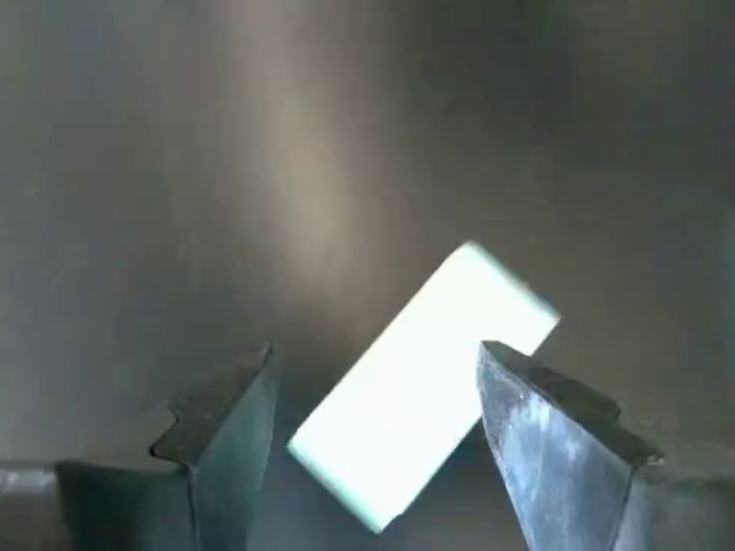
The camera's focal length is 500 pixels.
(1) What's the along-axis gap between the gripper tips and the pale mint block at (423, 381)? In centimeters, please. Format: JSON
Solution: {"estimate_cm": 1.1}
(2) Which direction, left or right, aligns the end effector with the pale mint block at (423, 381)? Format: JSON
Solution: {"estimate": "right"}
